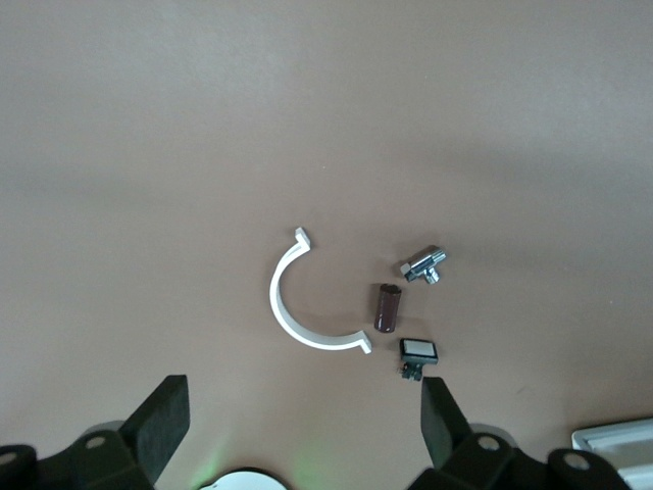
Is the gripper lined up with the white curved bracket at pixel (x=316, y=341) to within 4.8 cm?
no

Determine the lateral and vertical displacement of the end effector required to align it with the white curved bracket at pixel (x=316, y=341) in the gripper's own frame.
Go 0.9 cm left and 10.1 cm down.

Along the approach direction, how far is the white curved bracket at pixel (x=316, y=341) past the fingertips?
The white curved bracket at pixel (x=316, y=341): 38.4 cm.

